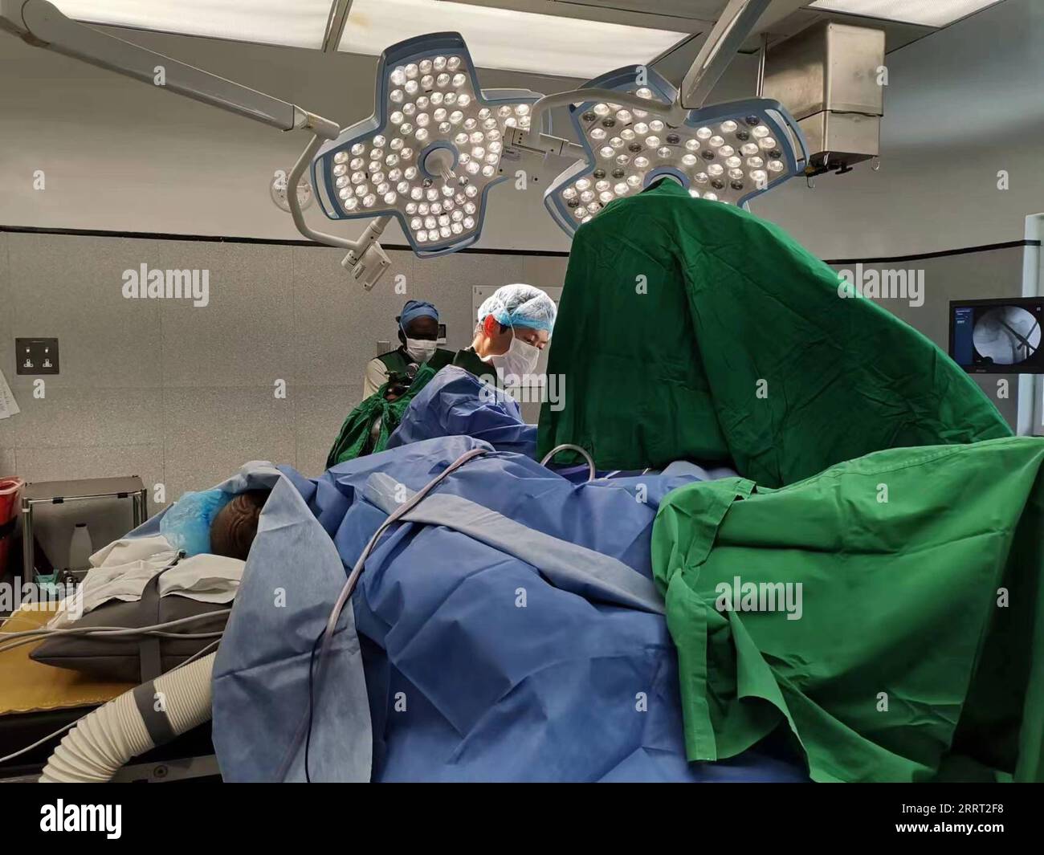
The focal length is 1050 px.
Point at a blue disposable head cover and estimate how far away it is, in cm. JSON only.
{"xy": [520, 307], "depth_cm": 429.1}
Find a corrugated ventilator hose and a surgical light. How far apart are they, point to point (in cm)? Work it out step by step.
Corrugated ventilator hose: pixel (132, 726), depth: about 183.1 cm
Surgical light: pixel (674, 148), depth: about 247.3 cm
Gap across the image: about 157.8 cm
Depth gap = 247.3 - 183.1 = 64.2 cm
Total distance = sqrt(gap across the image^2 + depth gap^2) = sqrt(157.8^2 + 64.2^2) = 170.4 cm
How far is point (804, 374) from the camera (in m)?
2.156
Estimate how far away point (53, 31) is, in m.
2.083
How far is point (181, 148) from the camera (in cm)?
534.1
